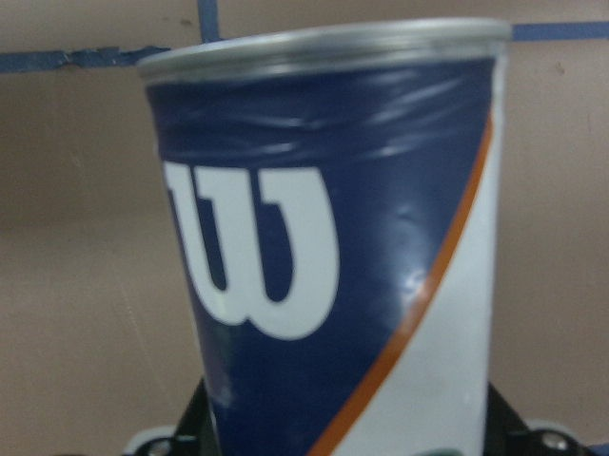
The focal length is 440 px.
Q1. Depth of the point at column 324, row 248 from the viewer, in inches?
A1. 4.8 in or so.

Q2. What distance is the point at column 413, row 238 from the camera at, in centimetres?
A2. The point at column 413, row 238 sits about 13.4 cm away.

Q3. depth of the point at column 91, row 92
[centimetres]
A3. Its depth is about 22.2 cm.

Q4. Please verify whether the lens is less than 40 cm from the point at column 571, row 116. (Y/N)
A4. Y.

